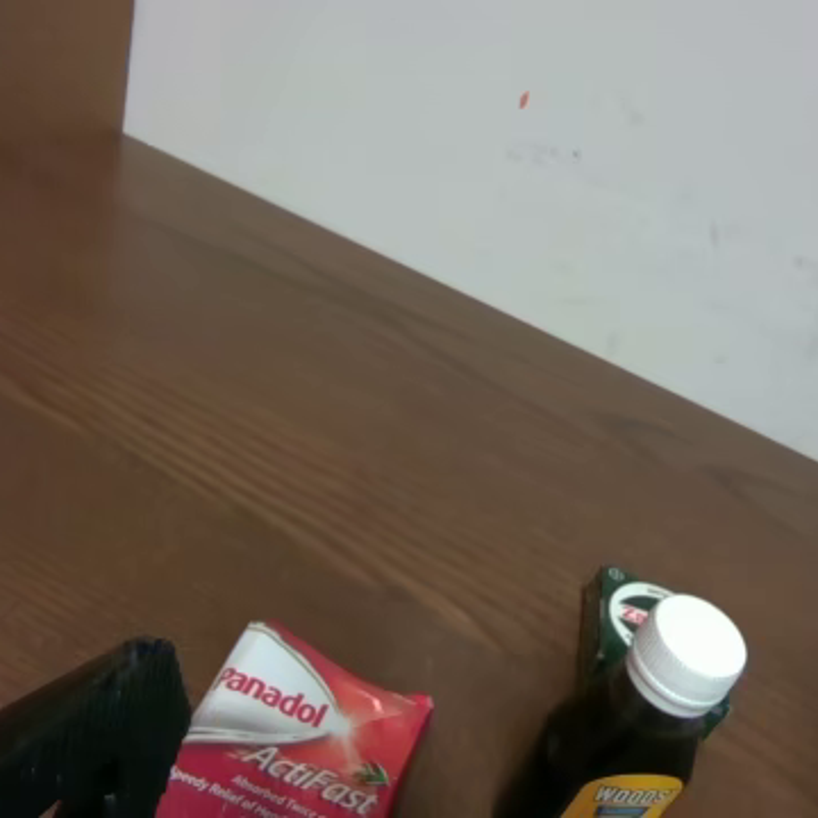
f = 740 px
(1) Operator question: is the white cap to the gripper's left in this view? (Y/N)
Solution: N
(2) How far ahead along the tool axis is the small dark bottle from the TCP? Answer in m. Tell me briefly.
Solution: About 0.078m, forward only.
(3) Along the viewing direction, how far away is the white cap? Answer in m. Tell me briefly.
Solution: Maybe 0.203m.
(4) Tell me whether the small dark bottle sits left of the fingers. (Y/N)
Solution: N
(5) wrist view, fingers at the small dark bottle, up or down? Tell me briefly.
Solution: Down, in the image.
